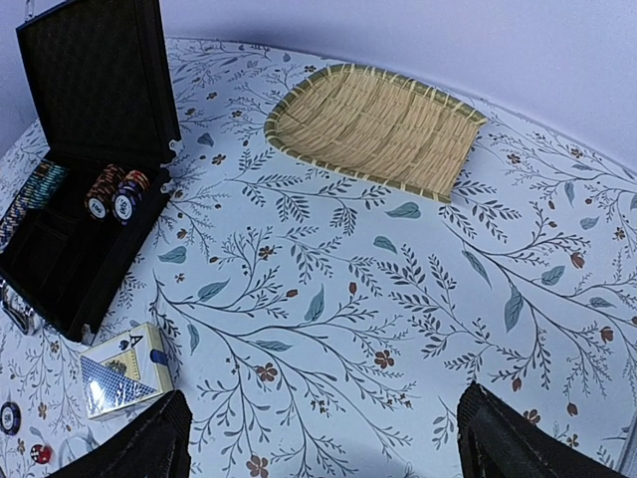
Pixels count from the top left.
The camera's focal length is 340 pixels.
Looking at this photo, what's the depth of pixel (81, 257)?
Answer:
311 mm
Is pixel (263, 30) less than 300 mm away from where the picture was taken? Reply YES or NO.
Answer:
NO
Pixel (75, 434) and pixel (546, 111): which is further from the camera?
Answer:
pixel (546, 111)
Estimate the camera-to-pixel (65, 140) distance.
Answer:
403 mm
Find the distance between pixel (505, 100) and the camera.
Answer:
368 mm
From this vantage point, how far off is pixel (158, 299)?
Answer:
292 mm
